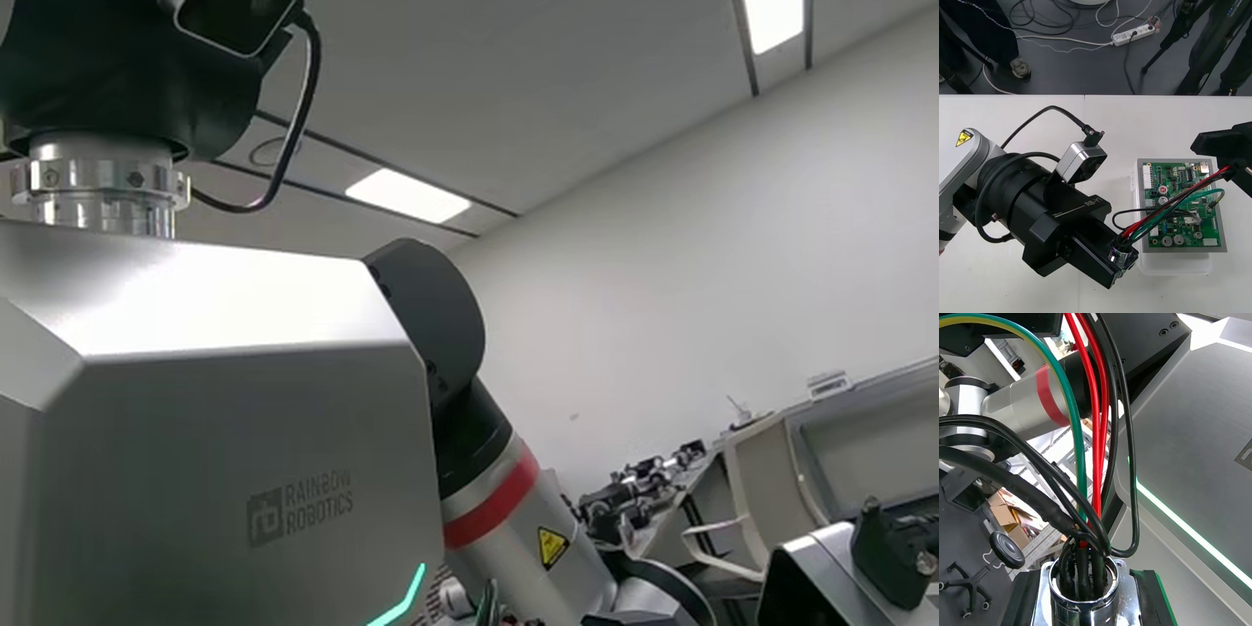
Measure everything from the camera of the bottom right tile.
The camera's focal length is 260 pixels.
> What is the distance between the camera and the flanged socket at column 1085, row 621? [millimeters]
Somewhere near 86 mm.
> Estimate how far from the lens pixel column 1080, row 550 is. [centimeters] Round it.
Looks like 10 cm.
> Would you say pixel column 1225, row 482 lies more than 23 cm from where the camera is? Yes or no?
no
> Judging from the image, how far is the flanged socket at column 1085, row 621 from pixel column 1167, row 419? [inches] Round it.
Straight line: 5 in.
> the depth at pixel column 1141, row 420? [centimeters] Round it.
19 cm, roughly.
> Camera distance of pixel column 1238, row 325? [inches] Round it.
Estimated at 7 in.
